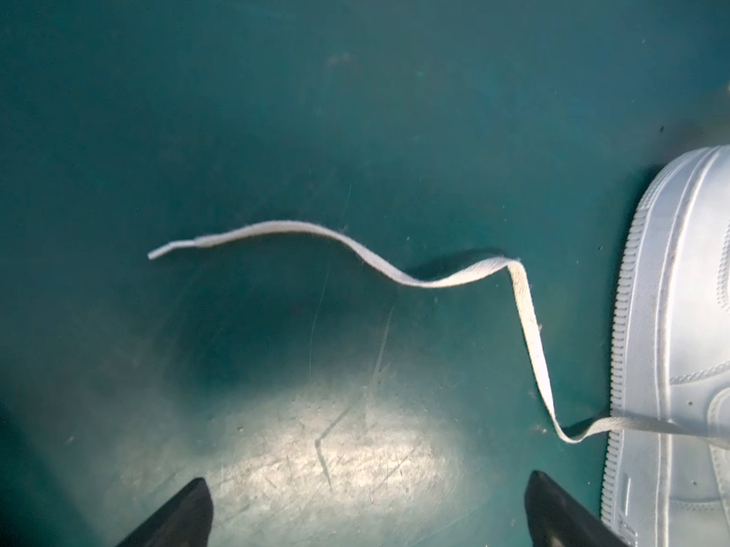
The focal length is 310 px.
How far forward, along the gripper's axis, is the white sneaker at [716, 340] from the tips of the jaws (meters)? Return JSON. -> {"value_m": 0.086}
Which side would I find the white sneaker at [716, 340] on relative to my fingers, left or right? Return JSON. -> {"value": "right"}
